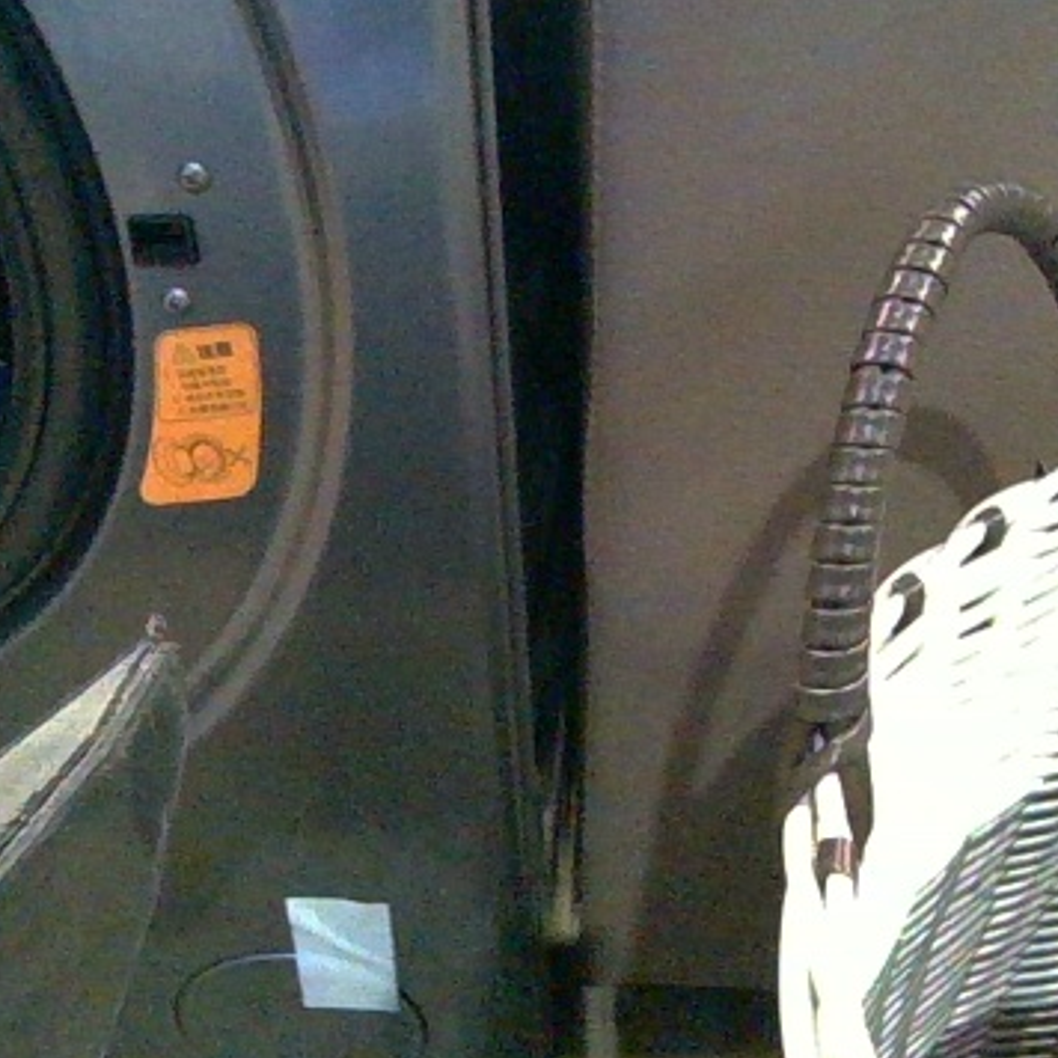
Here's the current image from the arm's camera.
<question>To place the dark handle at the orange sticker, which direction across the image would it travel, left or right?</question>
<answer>left</answer>
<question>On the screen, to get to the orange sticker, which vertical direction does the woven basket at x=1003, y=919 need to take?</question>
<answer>up</answer>
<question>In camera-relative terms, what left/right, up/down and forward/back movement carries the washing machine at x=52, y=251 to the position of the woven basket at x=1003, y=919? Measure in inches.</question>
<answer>right: 11.3 in, down: 8.4 in and forward: 2.3 in</answer>
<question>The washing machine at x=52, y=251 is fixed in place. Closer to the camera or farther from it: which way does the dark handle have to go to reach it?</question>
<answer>farther</answer>
